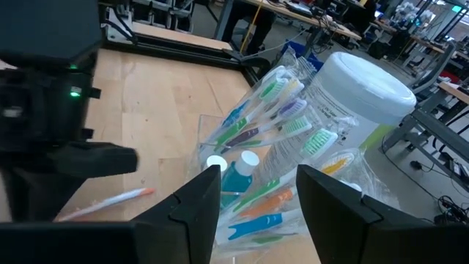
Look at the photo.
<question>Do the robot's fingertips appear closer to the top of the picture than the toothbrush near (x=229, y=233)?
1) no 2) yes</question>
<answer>2</answer>
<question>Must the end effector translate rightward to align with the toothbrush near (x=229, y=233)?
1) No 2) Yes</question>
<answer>1</answer>
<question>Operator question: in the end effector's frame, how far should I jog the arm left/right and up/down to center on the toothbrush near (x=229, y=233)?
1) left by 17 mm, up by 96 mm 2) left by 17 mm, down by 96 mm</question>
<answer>2</answer>
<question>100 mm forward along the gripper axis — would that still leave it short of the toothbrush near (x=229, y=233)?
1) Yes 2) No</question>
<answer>2</answer>
